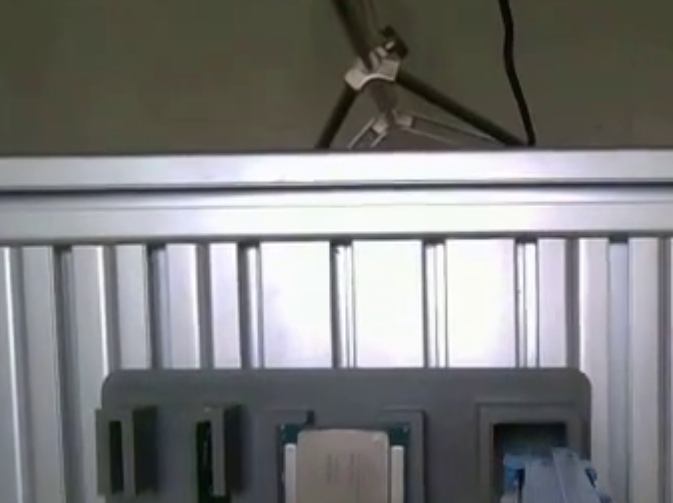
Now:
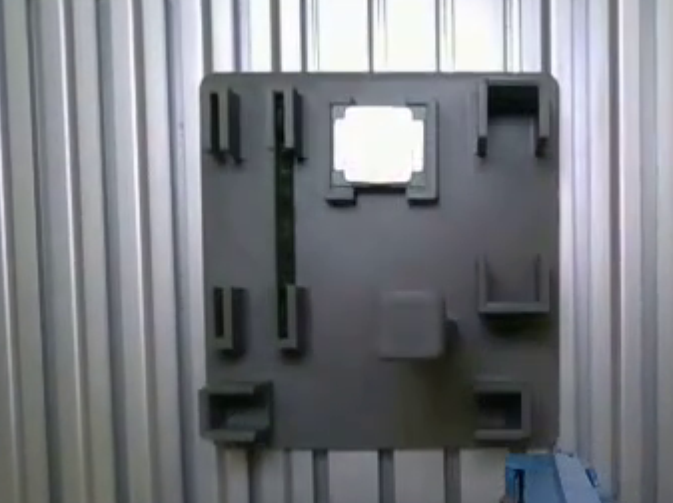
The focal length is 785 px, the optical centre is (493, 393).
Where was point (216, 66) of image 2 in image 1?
[125, 359]
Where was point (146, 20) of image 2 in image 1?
[30, 295]
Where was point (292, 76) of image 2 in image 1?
[228, 376]
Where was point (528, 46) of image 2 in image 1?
[548, 329]
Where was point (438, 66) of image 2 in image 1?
[426, 359]
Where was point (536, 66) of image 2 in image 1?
[559, 359]
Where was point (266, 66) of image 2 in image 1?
[193, 360]
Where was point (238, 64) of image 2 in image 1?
[155, 356]
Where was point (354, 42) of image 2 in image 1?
[313, 324]
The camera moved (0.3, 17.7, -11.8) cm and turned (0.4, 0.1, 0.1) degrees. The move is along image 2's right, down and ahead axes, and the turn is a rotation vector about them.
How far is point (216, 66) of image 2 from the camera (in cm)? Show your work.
Match in image 1: (125, 359)
Lens distortion: small
Without the rotation = (125, 359) rotated by (-0.4, -0.1, -0.1) degrees = (123, 365)
Shift in y = 365 - 66 = 299 px
Pixels from centre = 365 - 393 = -28 px
Depth = (focal length * move down - pixels from centre * move ahead) / shift = (785 * 17.7 - (-28) * (-11.8)) / 299 = (13894.5 - 330.4) / 299 = 13564.1 / 299 = 45.4 cm
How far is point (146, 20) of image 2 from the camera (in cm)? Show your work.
Match in image 1: (30, 295)
Lens distortion: small
Without the rotation = (30, 295) rotated by (-0.4, -0.1, -0.1) degrees = (28, 301)
Shift in y = 301 - 20 = 281 px
Pixels from centre = 301 - 393 = -92 px
Depth = (focal length * move down - pixels from centre * move ahead) / shift = (785 * 17.7 - (-92) * (-11.8)) / 281 = (13894.5 - 1085.6) / 281 = 12808.9 / 281 = 45.6 cm
